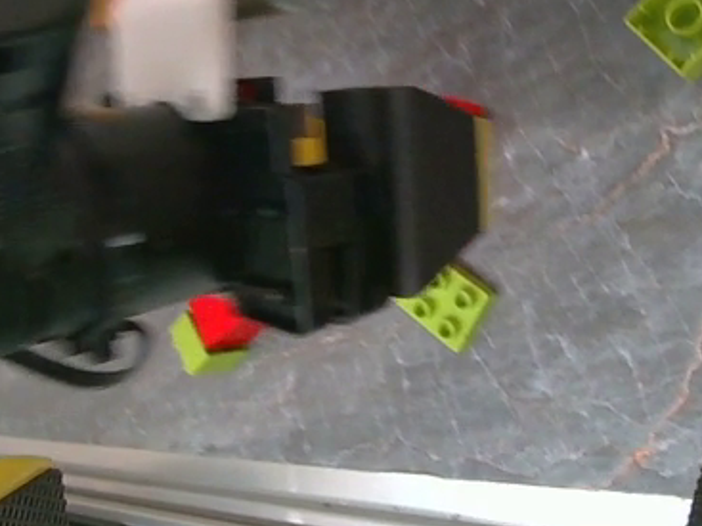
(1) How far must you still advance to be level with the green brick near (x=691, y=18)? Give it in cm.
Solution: 20.6 centimetres
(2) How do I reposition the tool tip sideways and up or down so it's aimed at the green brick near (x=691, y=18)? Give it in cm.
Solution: right: 11.6 centimetres / up: 1.6 centimetres
